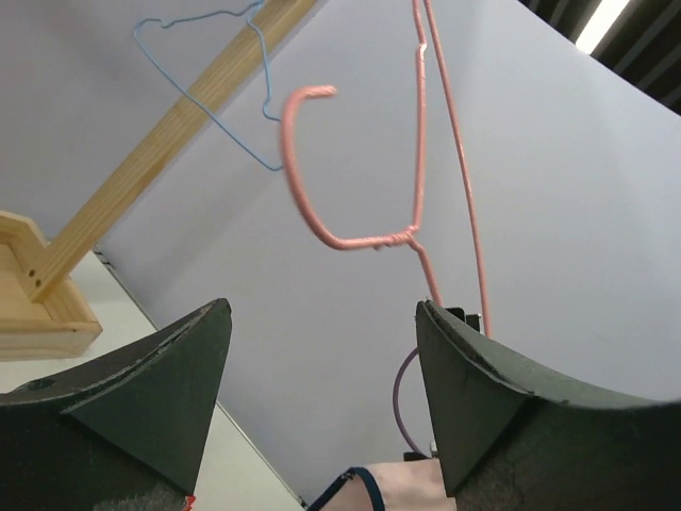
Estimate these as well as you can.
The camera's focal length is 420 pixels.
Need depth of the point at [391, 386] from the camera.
0.745 meters
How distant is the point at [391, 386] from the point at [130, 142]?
0.635 meters
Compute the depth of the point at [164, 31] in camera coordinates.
0.626 meters
